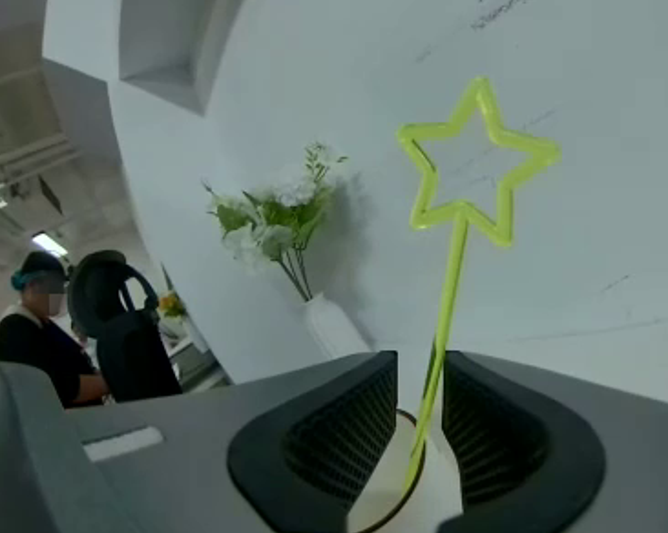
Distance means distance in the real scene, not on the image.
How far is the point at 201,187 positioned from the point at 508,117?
58.1 centimetres

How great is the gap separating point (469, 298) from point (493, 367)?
0.199 m

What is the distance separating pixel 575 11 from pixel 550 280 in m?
0.210

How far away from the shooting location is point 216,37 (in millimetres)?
412

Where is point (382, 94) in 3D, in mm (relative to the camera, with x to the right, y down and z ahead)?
(38, -162, 226)

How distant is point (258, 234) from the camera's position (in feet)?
0.913

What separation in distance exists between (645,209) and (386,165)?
23.3cm

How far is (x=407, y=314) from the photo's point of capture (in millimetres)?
355

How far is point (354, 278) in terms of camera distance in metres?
0.404

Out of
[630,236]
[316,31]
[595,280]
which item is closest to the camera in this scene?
[630,236]

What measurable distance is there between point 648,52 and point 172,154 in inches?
28.45

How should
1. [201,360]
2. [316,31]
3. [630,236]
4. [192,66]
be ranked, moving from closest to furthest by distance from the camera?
1. [630,236]
2. [316,31]
3. [192,66]
4. [201,360]

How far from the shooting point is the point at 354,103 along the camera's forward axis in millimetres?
256

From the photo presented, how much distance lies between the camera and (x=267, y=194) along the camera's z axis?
282 mm

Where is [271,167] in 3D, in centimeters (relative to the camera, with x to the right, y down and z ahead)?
(-10.7, -15.6, 43.9)

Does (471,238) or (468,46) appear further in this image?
(471,238)

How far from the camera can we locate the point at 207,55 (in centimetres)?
46.4

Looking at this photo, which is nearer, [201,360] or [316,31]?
[316,31]

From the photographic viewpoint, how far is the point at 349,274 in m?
0.410

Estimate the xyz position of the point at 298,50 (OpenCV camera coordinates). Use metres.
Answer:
(-0.058, -0.252, 0.278)

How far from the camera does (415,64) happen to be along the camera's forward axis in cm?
18.7

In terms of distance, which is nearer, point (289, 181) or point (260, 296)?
point (289, 181)

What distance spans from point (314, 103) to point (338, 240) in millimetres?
182
